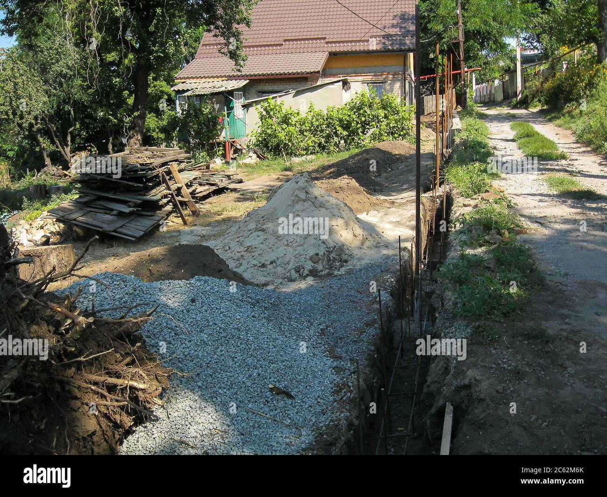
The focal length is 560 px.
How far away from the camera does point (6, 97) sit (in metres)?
25.3

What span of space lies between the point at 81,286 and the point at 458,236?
224 inches

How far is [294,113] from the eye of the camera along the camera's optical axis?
2067 centimetres

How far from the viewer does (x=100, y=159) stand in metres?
12.7

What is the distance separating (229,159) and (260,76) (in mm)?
4000

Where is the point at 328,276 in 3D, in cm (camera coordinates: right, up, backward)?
(38, -43, -869)

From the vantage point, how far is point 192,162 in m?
15.2

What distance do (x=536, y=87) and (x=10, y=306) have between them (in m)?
33.8

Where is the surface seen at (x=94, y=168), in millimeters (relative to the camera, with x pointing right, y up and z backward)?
(-4643, 1774, -12391)

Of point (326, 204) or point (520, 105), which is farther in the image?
point (520, 105)

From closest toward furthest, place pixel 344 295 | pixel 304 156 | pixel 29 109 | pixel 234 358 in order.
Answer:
1. pixel 234 358
2. pixel 344 295
3. pixel 304 156
4. pixel 29 109

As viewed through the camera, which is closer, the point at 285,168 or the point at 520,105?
the point at 285,168

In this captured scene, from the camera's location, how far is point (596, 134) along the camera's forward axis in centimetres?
1684

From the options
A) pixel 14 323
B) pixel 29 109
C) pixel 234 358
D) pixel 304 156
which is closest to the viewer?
pixel 14 323

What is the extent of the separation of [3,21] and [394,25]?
16844mm

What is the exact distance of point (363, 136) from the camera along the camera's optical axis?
2169cm

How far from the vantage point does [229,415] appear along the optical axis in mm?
4848

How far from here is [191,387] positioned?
5.11 m

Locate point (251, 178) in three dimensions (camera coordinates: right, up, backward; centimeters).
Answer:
(-169, 228, -1830)

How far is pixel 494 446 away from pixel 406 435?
976 millimetres

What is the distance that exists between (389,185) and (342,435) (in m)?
11.1

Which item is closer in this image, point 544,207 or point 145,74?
point 544,207

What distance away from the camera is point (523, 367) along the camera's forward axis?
499cm
